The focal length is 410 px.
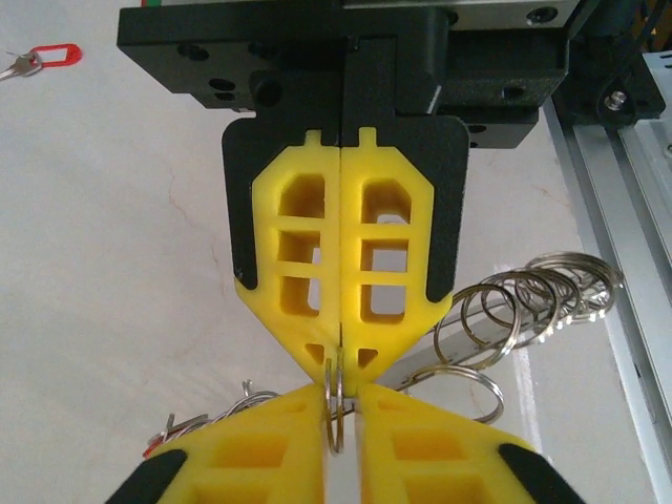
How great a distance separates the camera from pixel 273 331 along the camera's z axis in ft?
0.33

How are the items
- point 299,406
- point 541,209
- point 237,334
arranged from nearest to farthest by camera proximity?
point 299,406 < point 237,334 < point 541,209

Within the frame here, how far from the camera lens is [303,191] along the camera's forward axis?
3.79 inches

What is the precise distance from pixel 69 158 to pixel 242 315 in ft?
0.62

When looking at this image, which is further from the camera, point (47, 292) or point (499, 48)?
point (47, 292)

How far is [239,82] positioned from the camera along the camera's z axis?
0.341 ft

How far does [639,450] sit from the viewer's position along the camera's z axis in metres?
0.20

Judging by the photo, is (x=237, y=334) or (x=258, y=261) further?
(x=237, y=334)

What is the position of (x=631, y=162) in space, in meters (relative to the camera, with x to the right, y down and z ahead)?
(0.201, -0.061, 0.279)

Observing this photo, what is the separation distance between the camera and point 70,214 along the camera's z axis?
0.920 feet

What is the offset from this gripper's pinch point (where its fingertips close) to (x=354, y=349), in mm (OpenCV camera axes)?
(3, -12, 4)

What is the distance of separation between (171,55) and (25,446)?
22.6 centimetres

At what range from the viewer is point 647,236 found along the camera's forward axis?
0.829ft

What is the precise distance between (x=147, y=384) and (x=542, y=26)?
235mm

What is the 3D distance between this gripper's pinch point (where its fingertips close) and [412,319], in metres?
0.03

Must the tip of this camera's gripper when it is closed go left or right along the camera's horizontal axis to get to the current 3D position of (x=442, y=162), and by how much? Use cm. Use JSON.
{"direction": "right", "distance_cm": 2.0}

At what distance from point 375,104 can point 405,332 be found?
5.0 centimetres

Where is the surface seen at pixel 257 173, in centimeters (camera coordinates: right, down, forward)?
(-1.7, -1.7, 9.2)

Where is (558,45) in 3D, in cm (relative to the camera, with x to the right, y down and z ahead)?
(5.1, -4.8, 9.5)

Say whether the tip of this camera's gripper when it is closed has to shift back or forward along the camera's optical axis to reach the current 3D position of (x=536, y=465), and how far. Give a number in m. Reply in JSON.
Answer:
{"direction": "back", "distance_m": 0.035}

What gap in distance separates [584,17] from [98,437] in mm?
262

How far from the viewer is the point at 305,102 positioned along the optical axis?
0.292 feet

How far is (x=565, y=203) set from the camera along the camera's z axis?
0.872 feet

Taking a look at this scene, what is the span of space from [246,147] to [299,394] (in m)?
0.05

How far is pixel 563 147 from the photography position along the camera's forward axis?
0.29 meters

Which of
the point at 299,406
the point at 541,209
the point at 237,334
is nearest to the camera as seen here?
the point at 299,406

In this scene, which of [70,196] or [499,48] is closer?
[499,48]
